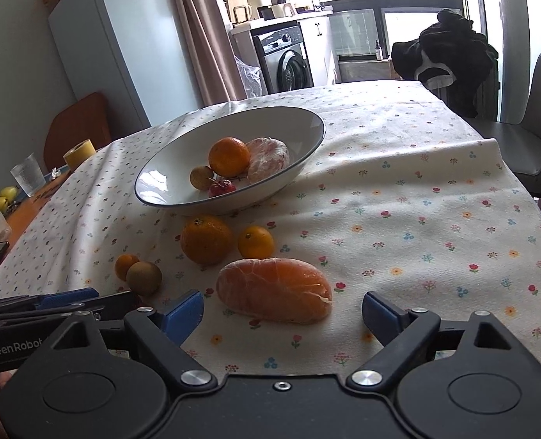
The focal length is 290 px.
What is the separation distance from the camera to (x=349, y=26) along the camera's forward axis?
233.9cm

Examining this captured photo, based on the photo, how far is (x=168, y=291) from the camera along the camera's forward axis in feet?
0.67

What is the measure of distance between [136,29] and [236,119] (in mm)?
949

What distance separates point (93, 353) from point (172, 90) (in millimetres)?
1274

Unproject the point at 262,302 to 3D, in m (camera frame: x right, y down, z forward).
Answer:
(-0.005, 0.048, 0.165)

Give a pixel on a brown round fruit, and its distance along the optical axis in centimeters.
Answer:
[143, 277], 19.7 centimeters

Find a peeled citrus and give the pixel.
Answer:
[274, 291]

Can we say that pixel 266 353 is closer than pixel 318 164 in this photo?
Yes

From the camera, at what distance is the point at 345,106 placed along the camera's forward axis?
40.7cm

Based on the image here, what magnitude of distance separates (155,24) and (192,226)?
3.932 feet

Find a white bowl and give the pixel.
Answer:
(172, 162)

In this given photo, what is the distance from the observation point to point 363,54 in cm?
246.4

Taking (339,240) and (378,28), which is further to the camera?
(378,28)

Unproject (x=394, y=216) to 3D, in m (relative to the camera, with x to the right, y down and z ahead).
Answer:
(0.093, -0.003, 0.206)

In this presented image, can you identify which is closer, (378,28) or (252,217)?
(252,217)

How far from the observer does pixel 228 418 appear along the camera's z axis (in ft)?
0.15

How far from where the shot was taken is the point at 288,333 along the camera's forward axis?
0.16 m

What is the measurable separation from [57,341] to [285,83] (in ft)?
6.47

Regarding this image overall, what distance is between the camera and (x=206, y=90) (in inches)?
48.99

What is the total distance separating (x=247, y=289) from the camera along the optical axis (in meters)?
0.17
